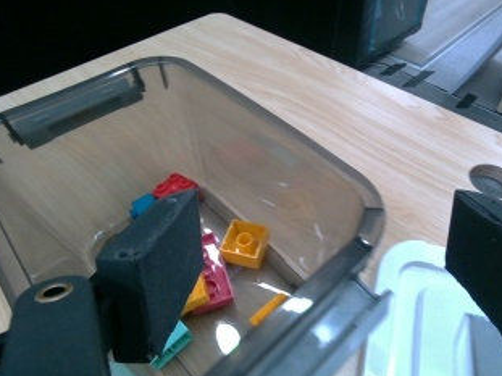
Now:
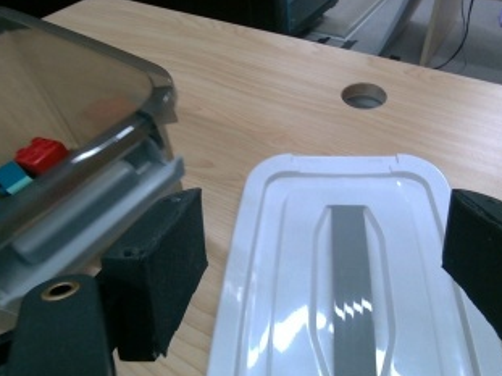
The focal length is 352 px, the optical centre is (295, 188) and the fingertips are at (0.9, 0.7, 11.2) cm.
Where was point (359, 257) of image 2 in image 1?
out of view
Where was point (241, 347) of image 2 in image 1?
out of view
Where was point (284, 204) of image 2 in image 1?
[419, 300]
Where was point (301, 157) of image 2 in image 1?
[434, 246]
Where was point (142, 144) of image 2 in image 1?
[349, 279]
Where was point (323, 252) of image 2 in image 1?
[463, 370]
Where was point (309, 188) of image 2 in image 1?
[445, 286]
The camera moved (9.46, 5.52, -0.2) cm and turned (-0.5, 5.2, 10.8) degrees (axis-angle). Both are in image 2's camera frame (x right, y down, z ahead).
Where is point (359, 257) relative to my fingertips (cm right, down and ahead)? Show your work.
Match in image 1: out of view, so can't triangulate
Estimated depth ≈ 25.4 cm
Right of the camera = (x − centre x) × depth / focal length = (359 − 295) × 25.4 / 352 = 4.6 cm
Down from the camera = (y − centre y) × depth / focal length = (257 − 188) × 25.4 / 352 = 5.0 cm
Offset = (right, down, depth) − fingertips = (4.6, 5.0, 25.4) − (0.9, 0.7, 11.2) = (3.7, 4.3, 14.2) cm
Between the fingers? no
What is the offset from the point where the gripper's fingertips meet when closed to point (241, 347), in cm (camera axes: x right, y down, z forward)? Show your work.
Match in image 1: out of view, so can't triangulate
Estimated depth ≈ 21.1 cm
Right of the camera = (x − centre x) × depth / focal length = (241 − 295) × 21.1 / 352 = -3.2 cm
Down from the camera = (y − centre y) × depth / focal length = (347 − 188) × 21.1 / 352 = 9.5 cm
Offset = (right, down, depth) − fingertips = (-3.2, 9.5, 21.1) − (0.9, 0.7, 11.2) = (-4.1, 8.8, 9.9) cm
Between the fingers? no
